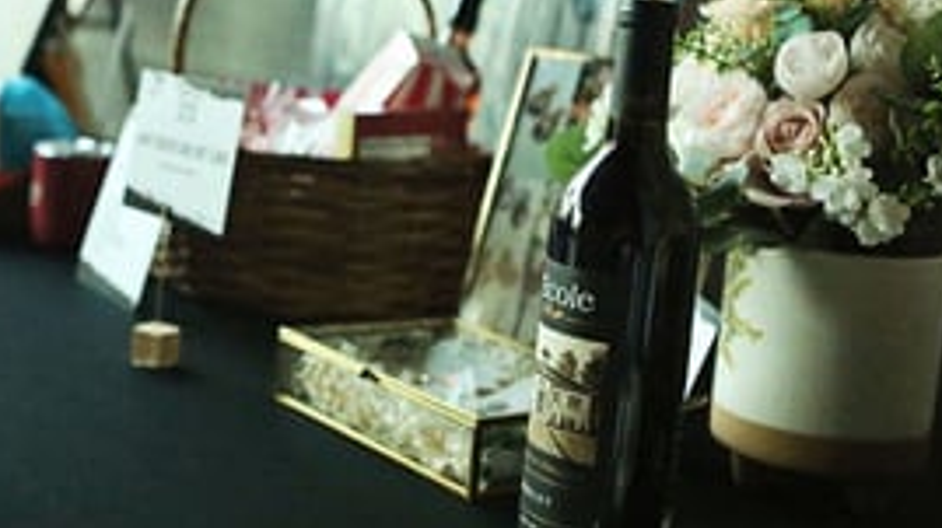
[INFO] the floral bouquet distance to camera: 1.31 m.
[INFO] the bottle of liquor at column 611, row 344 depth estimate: 1.18 m.
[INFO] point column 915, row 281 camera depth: 1.35 m.
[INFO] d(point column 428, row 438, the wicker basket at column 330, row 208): 0.33 m.
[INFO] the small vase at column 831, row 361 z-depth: 1.36 m.
